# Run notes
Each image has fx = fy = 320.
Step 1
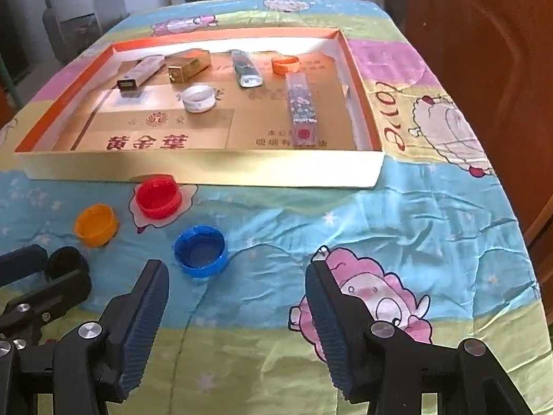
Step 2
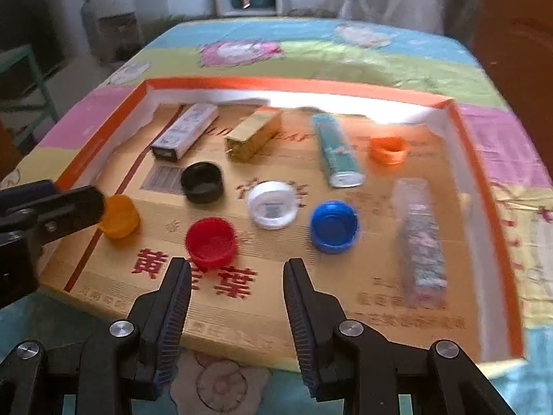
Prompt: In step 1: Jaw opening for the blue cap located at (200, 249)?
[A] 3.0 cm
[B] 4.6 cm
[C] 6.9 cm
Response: [A]

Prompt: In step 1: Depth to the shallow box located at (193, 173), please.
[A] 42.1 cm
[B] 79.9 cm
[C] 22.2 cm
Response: [C]

